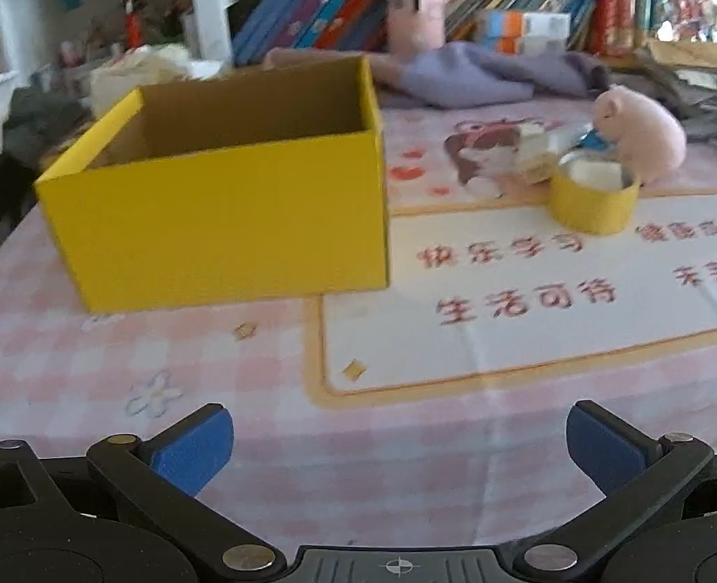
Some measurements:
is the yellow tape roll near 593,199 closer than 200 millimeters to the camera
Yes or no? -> No
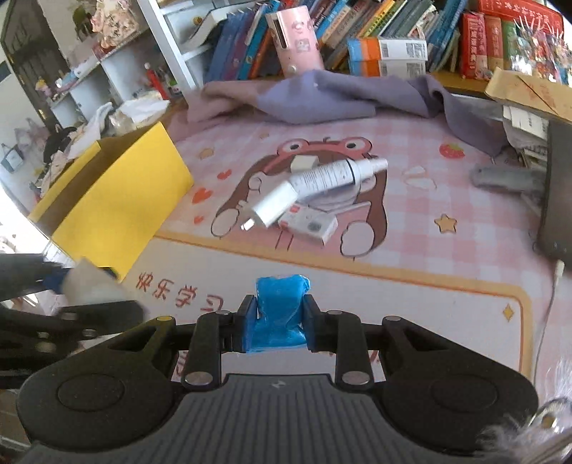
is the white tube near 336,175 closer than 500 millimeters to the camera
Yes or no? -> Yes
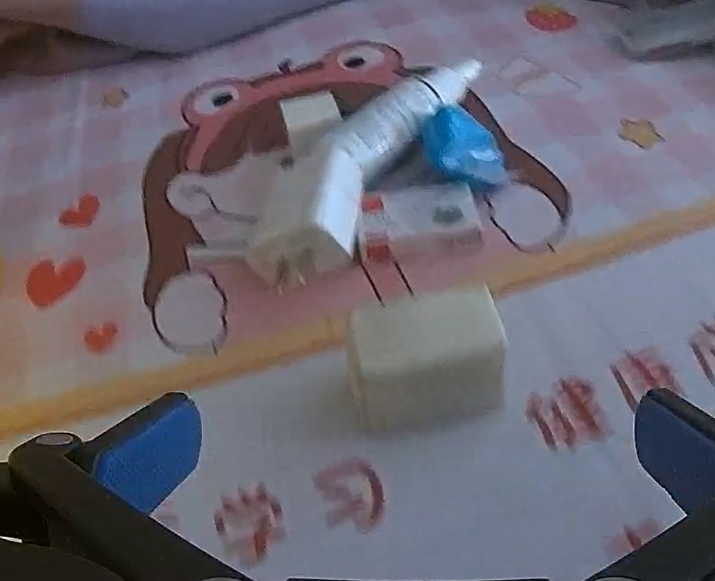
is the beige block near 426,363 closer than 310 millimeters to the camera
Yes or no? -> Yes
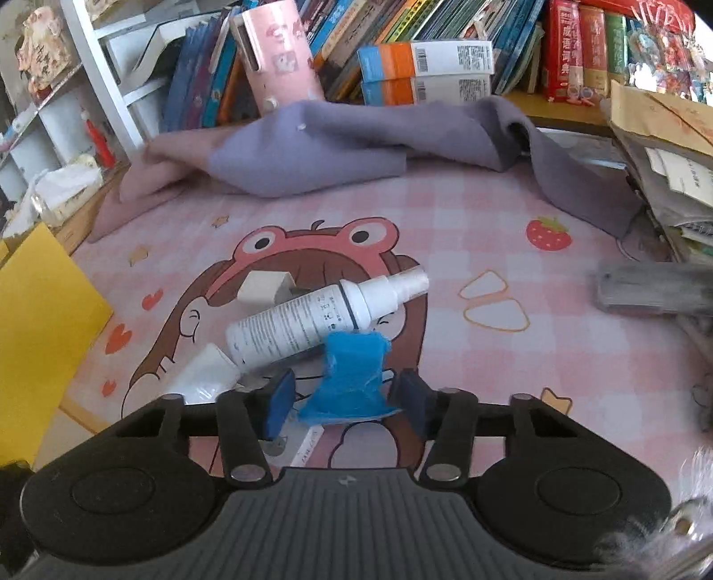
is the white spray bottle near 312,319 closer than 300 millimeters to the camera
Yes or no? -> Yes
